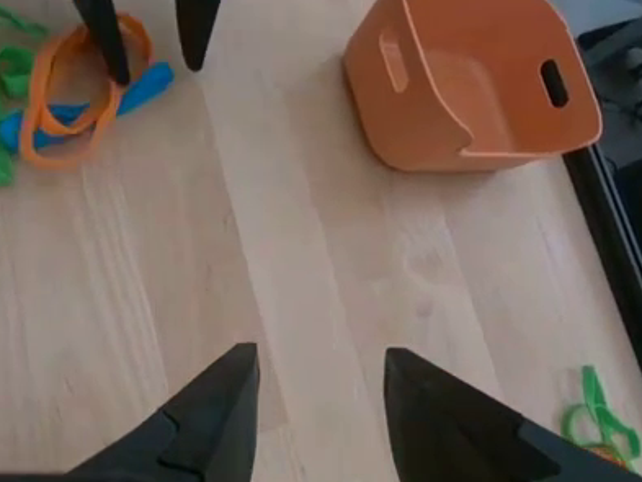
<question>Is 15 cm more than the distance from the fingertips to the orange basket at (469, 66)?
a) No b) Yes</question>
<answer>a)</answer>
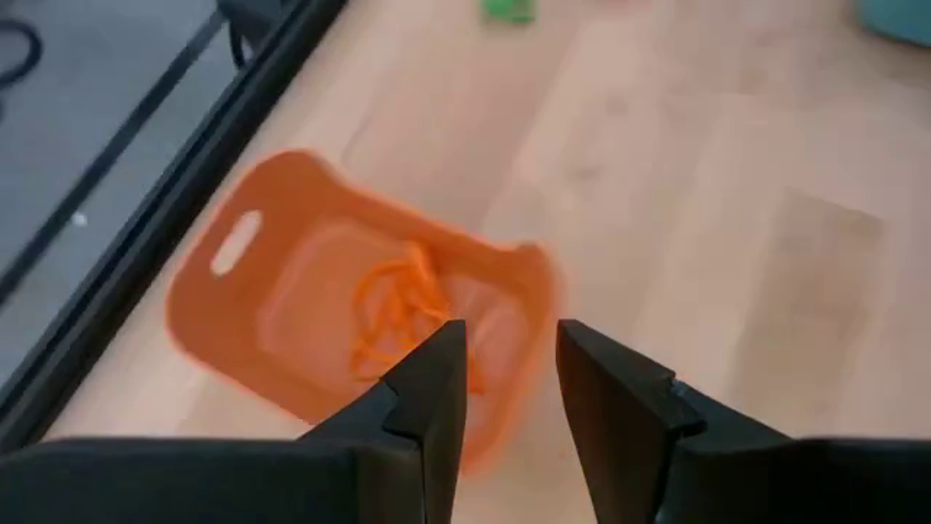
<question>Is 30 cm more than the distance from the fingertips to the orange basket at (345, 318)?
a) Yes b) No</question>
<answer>a)</answer>
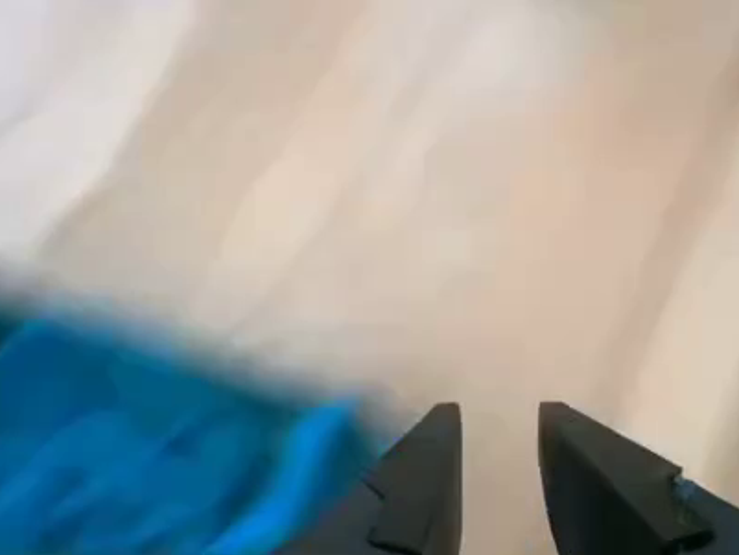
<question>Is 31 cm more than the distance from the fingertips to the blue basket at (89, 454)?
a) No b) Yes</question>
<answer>b)</answer>
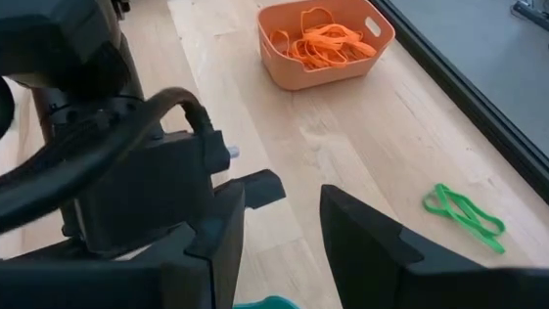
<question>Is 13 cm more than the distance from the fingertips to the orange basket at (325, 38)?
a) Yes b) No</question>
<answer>b)</answer>
